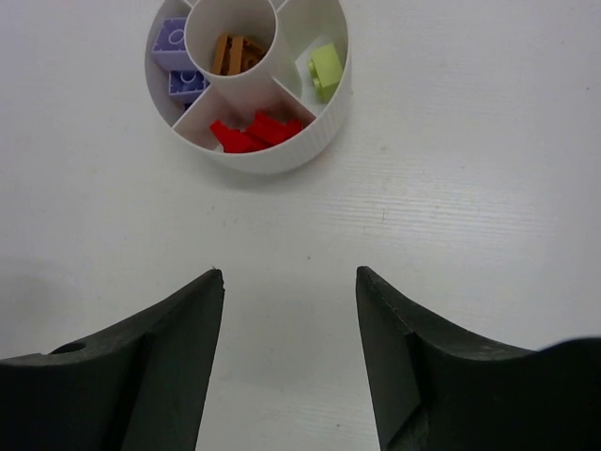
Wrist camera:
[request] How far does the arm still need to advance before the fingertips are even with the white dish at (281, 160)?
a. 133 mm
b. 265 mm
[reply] a
